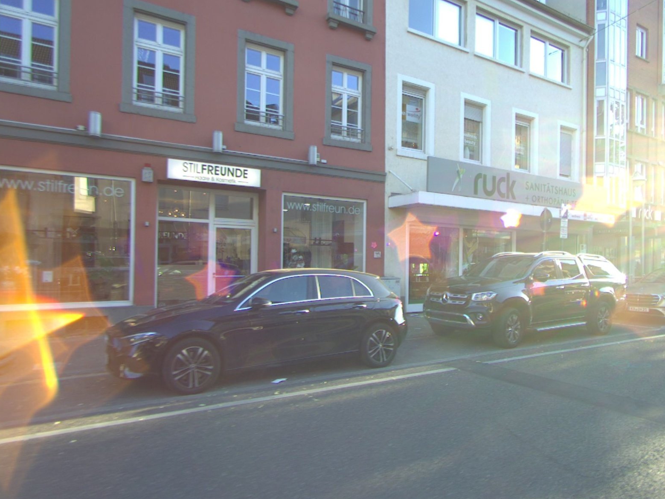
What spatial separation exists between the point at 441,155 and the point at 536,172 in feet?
19.3

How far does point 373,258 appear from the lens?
11452mm

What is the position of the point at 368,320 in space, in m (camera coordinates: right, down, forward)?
(0.54, 1.00, 6.19)

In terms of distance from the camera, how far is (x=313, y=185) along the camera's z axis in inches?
416

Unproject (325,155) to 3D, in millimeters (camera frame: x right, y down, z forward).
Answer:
(-174, -2313, 10718)

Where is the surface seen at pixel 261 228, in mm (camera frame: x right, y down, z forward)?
(-1704, -493, 10079)

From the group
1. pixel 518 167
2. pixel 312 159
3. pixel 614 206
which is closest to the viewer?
pixel 312 159

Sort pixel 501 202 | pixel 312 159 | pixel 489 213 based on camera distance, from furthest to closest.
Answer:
pixel 489 213 > pixel 501 202 > pixel 312 159

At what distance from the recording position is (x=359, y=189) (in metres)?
11.2

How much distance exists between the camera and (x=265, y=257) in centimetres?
996

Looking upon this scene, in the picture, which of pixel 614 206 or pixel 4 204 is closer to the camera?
pixel 4 204

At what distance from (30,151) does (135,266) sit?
8.83 ft

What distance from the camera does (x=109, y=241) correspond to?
12962 mm

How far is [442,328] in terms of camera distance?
30.0ft

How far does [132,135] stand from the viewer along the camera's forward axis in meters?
8.44

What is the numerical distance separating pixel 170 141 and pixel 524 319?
313 inches

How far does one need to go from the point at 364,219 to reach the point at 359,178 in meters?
1.06

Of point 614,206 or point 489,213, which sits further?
point 614,206

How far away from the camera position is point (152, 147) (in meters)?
8.62

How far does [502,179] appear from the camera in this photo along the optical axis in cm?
1216

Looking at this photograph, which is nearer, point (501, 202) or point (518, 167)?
point (501, 202)

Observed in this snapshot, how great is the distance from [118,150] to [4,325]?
369 cm

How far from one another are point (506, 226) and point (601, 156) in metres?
5.81
